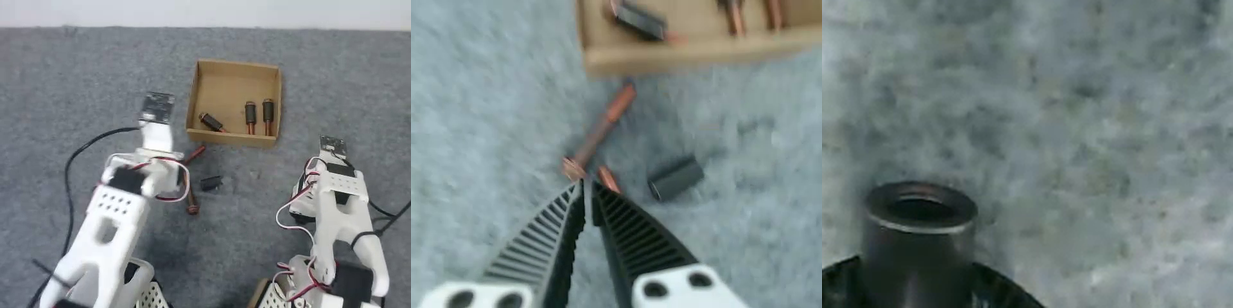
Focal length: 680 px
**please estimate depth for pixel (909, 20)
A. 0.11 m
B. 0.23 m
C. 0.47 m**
A

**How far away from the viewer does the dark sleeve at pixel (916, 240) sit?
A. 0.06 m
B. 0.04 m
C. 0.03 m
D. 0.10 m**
D

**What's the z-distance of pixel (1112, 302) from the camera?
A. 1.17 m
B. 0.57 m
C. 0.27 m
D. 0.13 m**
D

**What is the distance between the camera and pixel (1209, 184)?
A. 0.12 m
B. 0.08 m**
A

